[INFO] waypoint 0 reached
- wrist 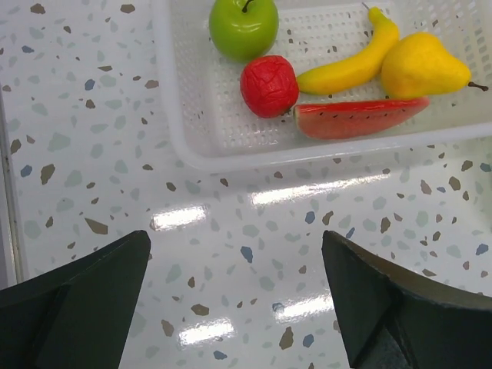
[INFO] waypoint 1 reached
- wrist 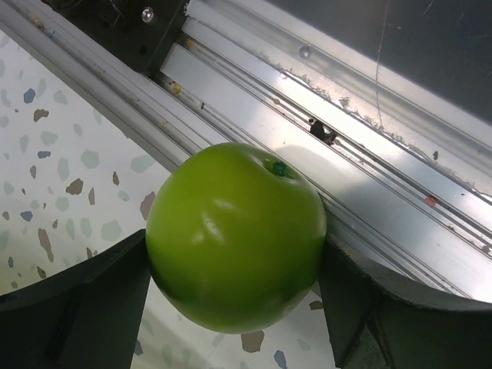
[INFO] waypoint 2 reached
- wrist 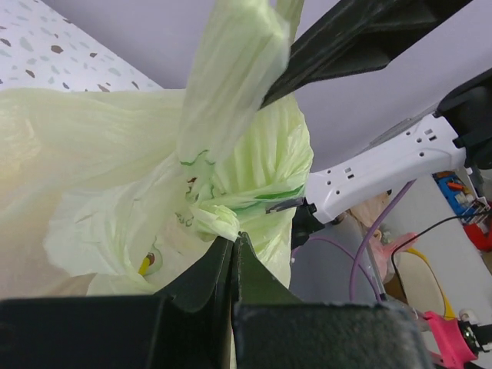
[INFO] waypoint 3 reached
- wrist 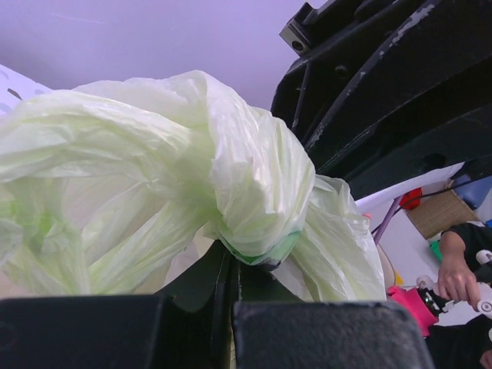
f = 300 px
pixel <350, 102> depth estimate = 9.4 centimetres.
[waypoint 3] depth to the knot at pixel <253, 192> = 8.9 centimetres.
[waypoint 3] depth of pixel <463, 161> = 9.8 centimetres.
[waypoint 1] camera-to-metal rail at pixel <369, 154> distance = 15.4 centimetres.
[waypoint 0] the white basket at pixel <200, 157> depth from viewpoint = 26.8 centimetres.
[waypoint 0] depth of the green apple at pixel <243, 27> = 32.2 centimetres.
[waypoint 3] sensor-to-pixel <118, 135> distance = 9.6 centimetres.
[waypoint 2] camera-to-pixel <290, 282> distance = 54.9 centimetres.
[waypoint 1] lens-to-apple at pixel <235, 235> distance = 10.0 centimetres.
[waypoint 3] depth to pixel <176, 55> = 46.4 centimetres.
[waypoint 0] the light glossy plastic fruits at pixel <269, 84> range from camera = 31.8 centimetres.
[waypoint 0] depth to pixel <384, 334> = 8.2 centimetres.
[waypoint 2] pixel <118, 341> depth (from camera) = 3.1 centimetres.
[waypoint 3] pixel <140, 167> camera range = 10.2 centimetres.
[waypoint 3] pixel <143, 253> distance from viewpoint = 10.5 centimetres.
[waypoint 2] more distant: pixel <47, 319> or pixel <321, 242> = Pixel <321, 242>.
